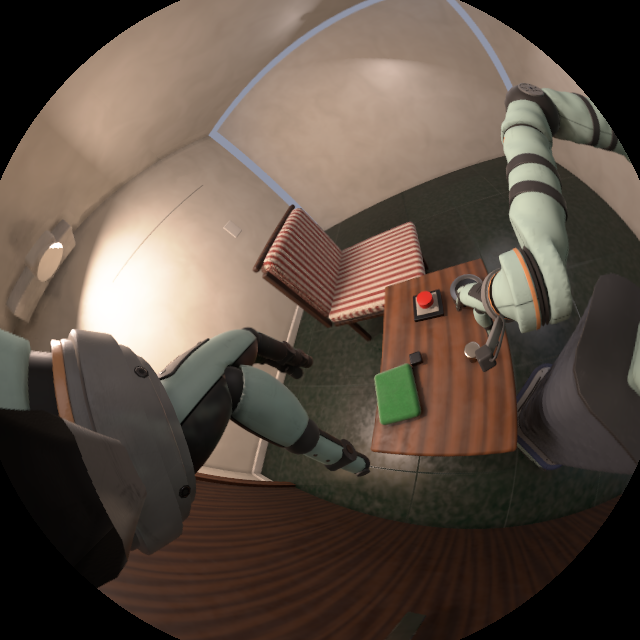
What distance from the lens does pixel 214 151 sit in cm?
195.7

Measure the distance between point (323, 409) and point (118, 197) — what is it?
275.6cm

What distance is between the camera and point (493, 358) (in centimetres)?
15.1

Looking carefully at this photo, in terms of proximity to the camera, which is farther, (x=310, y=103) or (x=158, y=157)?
(x=310, y=103)

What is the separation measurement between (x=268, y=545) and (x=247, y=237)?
2.620 meters

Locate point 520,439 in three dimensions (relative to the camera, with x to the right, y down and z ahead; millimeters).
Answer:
(882, 526, 510)

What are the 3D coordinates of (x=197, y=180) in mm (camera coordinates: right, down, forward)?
(-1414, -1610, 1763)

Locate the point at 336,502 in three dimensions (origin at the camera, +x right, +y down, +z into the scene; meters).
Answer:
(0.118, 1.300, 1.099)

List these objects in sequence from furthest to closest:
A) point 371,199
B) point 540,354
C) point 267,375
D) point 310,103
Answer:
1. point 371,199
2. point 310,103
3. point 540,354
4. point 267,375

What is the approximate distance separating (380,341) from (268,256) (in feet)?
3.519

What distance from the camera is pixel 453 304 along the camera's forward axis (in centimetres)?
55.9

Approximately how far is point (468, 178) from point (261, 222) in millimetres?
2796

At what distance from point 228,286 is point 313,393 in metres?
1.318

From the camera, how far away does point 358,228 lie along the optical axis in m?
2.846

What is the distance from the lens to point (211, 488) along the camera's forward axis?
2.723 feet

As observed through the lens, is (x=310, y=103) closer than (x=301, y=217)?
No

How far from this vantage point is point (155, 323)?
133.6 cm

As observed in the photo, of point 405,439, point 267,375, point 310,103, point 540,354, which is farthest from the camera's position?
point 310,103

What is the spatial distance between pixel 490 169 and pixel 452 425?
314.2 centimetres

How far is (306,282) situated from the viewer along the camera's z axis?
1.327 meters

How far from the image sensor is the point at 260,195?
2.491 m

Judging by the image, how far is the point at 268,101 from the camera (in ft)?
5.494

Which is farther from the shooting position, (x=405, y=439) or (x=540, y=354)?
(x=540, y=354)
